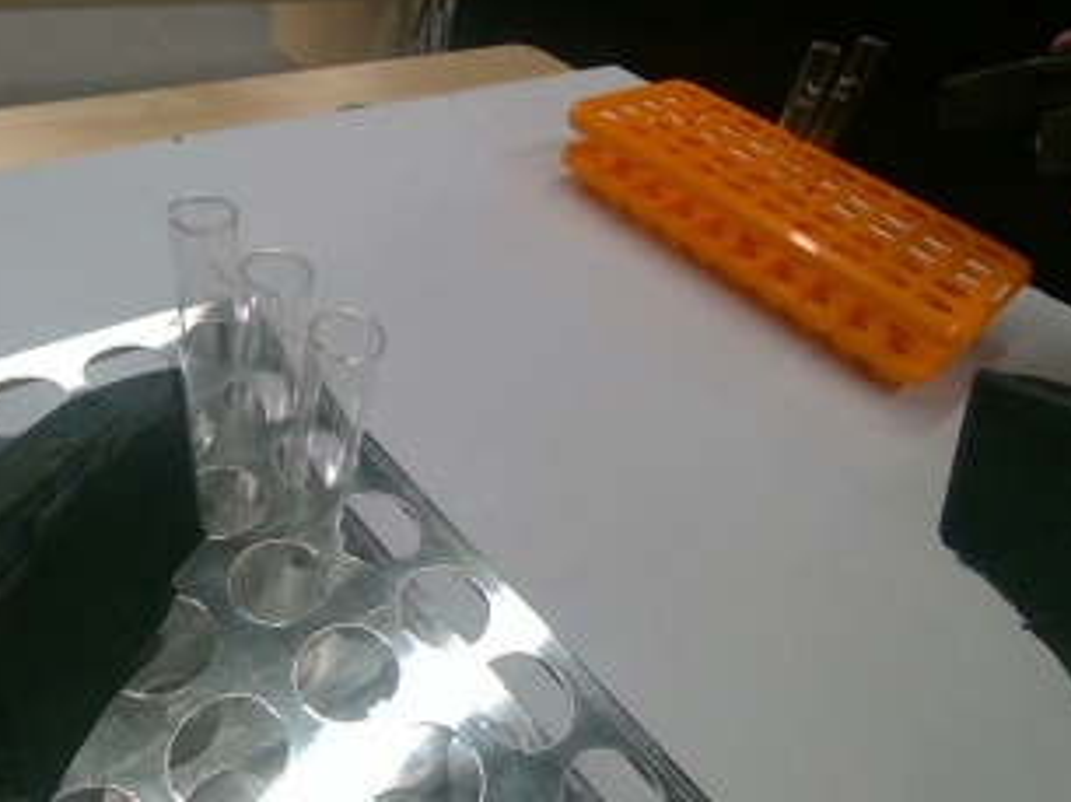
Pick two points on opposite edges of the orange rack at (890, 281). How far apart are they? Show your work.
Actual size ≈ 23.3 cm
Opposite edges: (572, 118), (978, 331)
Apparent size = √((978 − 572)² + (331 − 118)²) = 458 px
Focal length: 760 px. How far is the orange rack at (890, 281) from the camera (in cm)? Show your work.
Depth = focal length × actual size / apparent size = 760 × 23.3 / 458 = 38.7 cm
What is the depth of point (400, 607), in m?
0.15
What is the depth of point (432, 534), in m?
0.16
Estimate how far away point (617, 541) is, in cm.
26.6
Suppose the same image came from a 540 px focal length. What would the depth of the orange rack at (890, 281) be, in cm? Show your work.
Depth = focal length × actual size / apparent size = 540 × 23.3 / 458 = 27.5 cm
